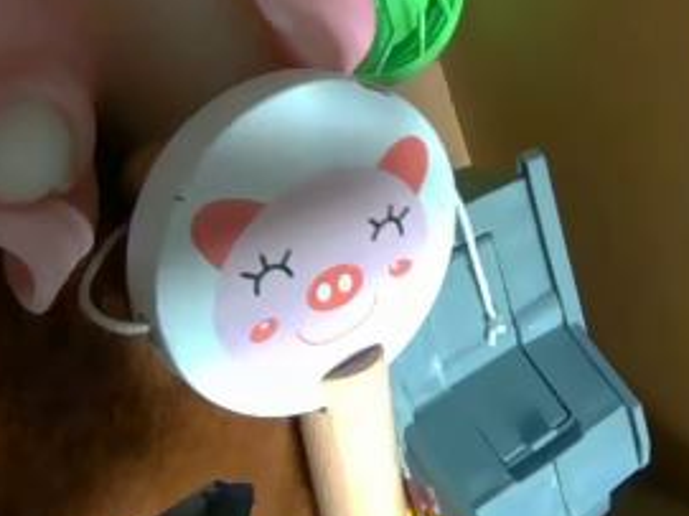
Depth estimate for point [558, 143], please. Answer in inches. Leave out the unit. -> 7.3
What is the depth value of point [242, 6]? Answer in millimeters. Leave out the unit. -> 127
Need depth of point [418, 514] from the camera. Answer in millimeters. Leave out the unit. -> 160
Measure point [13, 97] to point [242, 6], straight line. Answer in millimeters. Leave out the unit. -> 36
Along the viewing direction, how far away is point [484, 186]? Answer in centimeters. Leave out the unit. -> 15.2
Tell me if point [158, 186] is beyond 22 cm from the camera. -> No.
